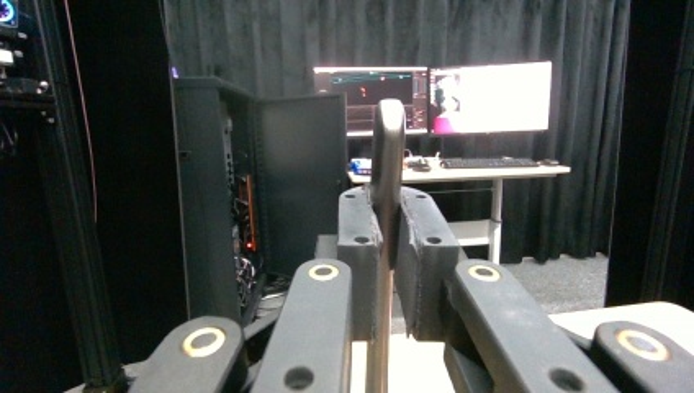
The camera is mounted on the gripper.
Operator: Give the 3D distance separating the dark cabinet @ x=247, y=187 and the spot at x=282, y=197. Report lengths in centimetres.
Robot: Close to 20.1 cm.
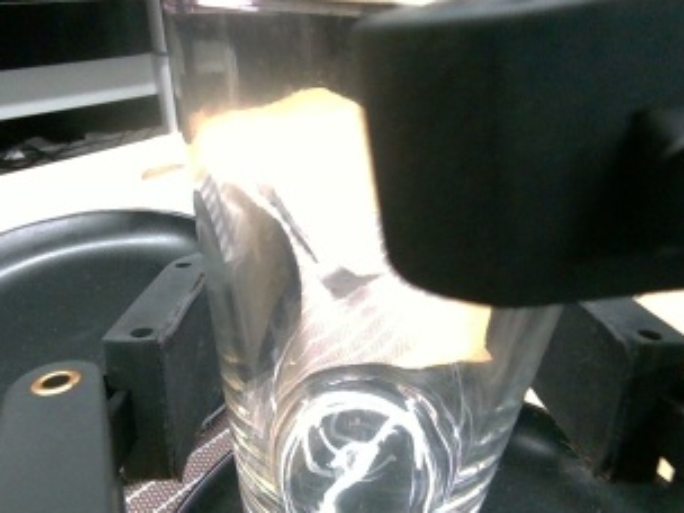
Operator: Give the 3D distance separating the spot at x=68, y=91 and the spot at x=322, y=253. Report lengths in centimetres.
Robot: Close to 189.1 cm.
